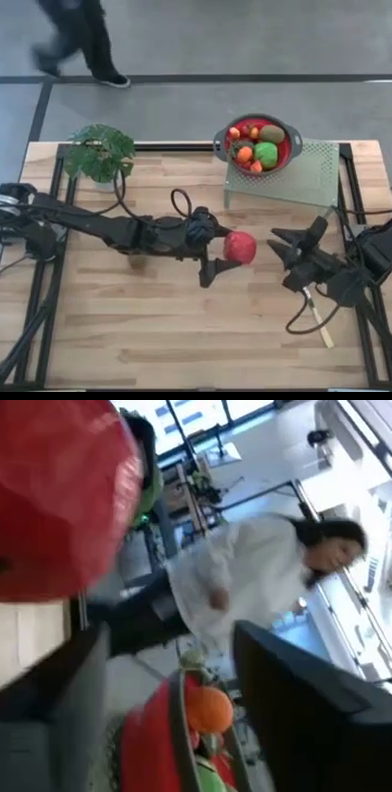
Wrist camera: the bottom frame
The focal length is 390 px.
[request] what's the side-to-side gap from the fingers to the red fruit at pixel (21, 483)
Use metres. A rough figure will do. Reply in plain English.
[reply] Probably 0.04 metres to the left.
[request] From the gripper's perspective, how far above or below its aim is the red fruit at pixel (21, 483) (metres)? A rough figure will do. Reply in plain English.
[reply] Shift 0.04 metres up to line up.
